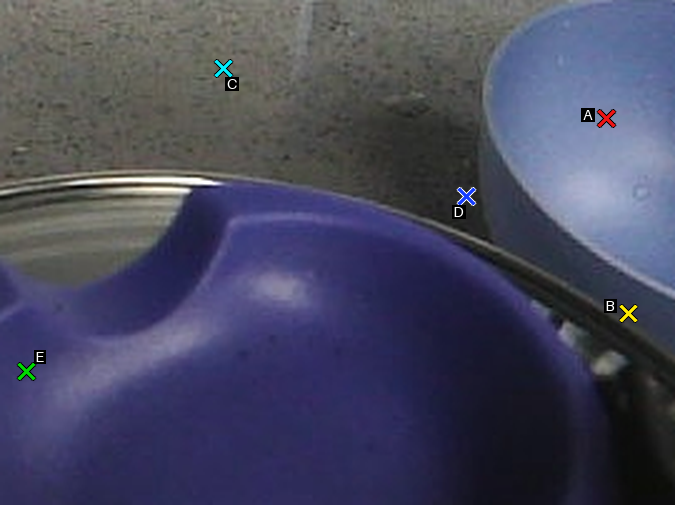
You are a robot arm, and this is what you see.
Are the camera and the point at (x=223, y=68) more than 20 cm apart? Yes.
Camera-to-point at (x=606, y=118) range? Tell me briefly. Its depth is about 42.7 cm.
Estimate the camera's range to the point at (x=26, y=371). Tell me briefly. Somewhere near 10.7 cm.
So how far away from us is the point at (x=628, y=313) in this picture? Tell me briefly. The camera is 33.0 cm from the point at (x=628, y=313).
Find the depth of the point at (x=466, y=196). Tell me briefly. The point at (x=466, y=196) sits about 42.2 cm away.
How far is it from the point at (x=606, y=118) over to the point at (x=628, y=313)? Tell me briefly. Close to 11.6 cm.
